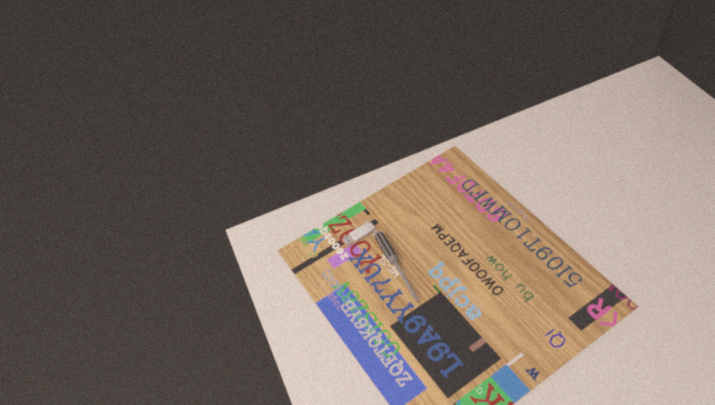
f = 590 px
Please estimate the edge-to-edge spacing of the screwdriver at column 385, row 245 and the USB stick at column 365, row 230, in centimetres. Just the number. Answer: 0.7
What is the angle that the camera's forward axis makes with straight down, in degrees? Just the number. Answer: 38
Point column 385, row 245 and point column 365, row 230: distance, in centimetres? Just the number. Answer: 4.1
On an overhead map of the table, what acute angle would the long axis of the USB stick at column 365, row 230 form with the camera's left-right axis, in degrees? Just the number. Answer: 34
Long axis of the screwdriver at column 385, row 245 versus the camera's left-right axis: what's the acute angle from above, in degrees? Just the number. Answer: 66
